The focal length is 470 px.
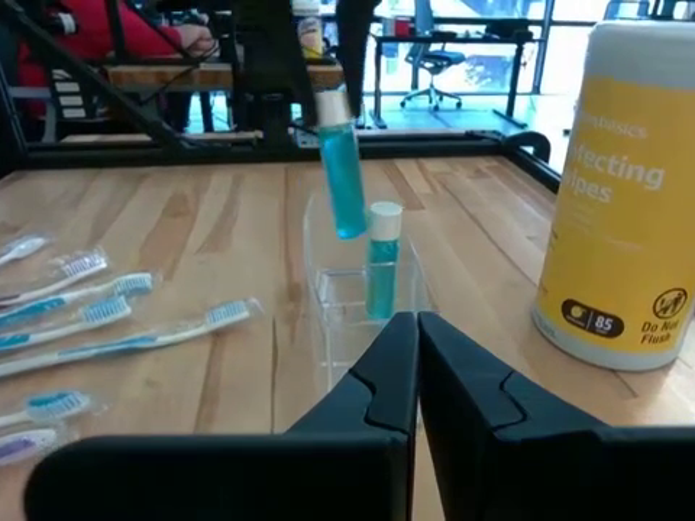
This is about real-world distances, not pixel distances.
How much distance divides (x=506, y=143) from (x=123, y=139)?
1.955 feet

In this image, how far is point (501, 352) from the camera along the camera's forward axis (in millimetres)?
329

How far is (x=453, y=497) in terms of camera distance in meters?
0.078

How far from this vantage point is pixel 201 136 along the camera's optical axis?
0.774 meters

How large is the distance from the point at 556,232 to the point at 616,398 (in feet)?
0.374

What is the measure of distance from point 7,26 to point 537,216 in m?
0.682

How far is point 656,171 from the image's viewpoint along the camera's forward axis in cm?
24.4

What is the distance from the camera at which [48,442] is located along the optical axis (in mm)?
265

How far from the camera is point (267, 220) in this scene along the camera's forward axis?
1.729 feet

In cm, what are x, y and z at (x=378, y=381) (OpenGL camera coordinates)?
(0.5, -1.8, -7.2)

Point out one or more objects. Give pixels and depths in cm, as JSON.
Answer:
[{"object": "white cap", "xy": [384, 222], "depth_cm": 30.9}, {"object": "small blue bottle", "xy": [340, 172], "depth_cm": 29.0}]

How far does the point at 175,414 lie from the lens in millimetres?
285

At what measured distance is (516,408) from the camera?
0.205 ft

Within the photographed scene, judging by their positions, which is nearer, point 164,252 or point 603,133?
point 603,133

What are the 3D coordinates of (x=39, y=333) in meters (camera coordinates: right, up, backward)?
(-0.217, -0.052, -0.346)

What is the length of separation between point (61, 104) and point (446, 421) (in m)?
1.908

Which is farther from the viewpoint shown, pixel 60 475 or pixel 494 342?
pixel 494 342

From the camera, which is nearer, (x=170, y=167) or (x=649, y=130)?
(x=649, y=130)
